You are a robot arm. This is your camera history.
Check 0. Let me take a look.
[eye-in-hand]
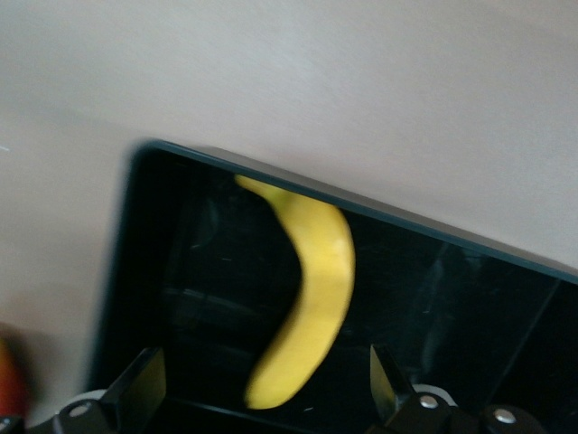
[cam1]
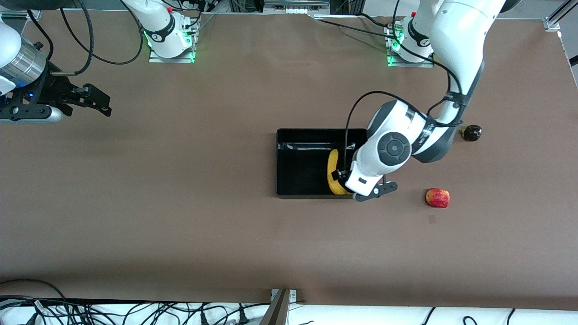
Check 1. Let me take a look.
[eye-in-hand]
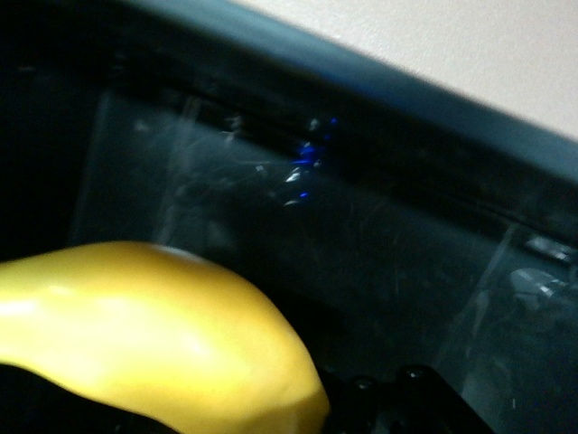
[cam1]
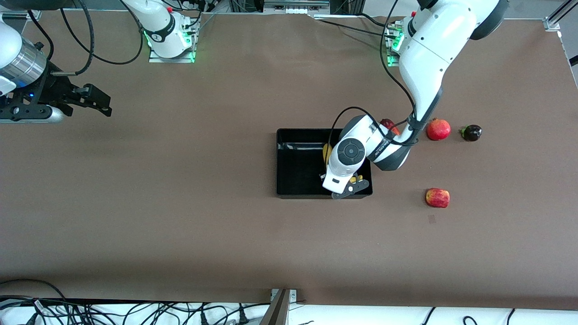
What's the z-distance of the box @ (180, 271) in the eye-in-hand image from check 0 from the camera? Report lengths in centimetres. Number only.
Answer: 27.3
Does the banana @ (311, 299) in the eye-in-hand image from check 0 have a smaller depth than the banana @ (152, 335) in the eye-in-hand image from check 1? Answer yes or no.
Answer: no
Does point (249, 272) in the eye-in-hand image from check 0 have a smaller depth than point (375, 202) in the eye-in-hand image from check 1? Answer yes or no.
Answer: no
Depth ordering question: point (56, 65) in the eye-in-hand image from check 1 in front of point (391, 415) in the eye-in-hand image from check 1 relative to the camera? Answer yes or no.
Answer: no
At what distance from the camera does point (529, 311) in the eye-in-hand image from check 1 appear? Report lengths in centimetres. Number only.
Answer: 14.4
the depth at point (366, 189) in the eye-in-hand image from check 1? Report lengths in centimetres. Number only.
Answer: 13.6
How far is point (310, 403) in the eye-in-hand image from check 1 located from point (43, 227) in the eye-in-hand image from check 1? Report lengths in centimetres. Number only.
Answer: 12.3
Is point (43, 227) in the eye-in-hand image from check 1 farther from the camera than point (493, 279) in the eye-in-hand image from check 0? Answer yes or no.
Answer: no
